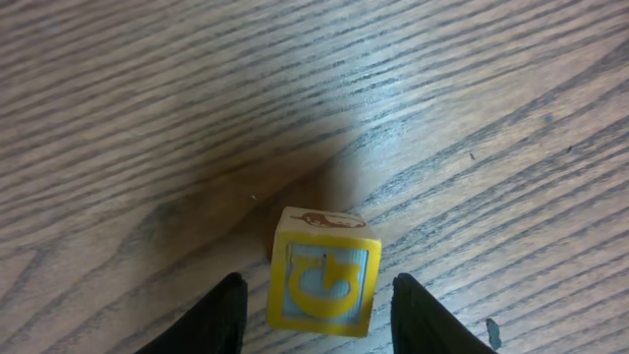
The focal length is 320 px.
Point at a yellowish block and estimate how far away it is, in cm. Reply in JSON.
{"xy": [326, 245], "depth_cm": 8.7}
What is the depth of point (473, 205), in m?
0.12
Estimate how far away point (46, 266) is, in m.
0.12
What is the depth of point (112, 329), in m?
0.12
